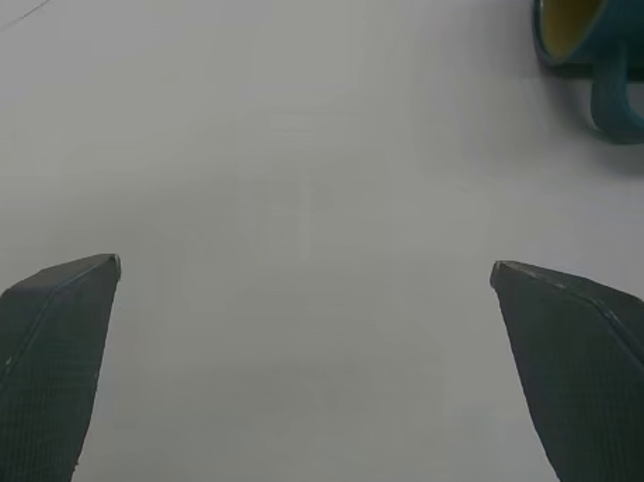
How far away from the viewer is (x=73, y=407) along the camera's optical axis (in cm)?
7.5

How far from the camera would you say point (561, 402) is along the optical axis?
0.08 meters

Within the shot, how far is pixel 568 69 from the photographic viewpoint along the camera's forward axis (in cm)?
23.6

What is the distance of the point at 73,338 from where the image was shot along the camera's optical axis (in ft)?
0.25

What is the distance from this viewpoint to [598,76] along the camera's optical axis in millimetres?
202

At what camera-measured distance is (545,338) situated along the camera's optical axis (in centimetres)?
8.8

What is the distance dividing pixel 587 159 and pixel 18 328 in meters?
0.21

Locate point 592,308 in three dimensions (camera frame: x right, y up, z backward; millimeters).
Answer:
(35, -9, -75)

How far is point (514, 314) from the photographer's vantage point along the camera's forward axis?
99 millimetres

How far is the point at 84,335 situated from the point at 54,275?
0.01 m

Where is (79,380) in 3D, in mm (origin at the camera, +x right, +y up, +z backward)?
(-35, -20, -78)

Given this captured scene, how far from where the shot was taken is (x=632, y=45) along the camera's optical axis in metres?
0.20

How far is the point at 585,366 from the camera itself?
77mm

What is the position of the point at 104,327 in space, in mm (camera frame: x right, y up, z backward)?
(-37, -15, -91)
